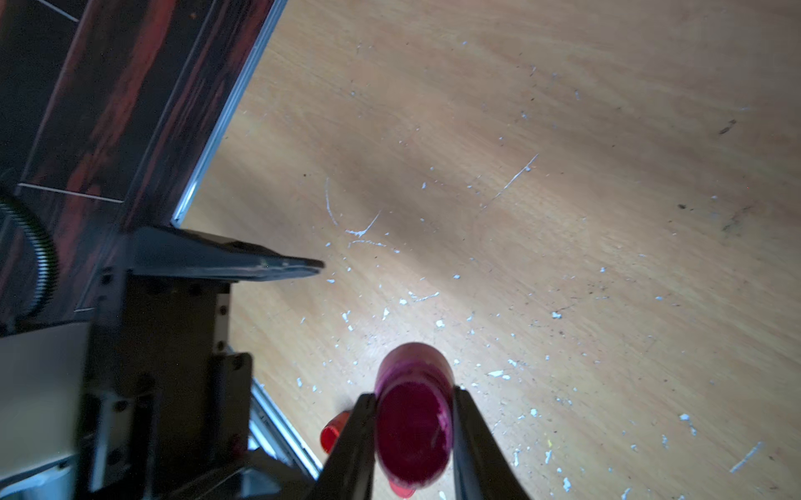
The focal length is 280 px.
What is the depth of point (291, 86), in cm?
41.8
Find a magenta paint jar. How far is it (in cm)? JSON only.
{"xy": [415, 376], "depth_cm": 8.8}
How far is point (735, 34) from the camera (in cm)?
23.4
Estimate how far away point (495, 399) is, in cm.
28.4
